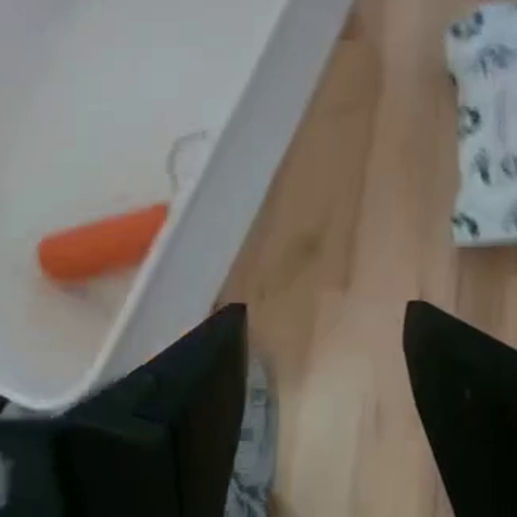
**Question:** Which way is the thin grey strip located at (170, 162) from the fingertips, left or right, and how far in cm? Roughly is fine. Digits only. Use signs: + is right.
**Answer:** -10

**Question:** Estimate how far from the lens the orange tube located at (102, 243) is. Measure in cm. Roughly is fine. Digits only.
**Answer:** 39

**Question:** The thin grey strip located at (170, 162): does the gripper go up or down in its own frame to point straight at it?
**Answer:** down

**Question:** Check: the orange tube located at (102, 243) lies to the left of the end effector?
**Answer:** yep

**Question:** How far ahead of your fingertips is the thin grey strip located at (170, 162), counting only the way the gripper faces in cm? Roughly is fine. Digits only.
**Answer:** 32

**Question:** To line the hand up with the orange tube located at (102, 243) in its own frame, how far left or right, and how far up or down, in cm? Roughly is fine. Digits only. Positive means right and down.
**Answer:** (-15, 8)

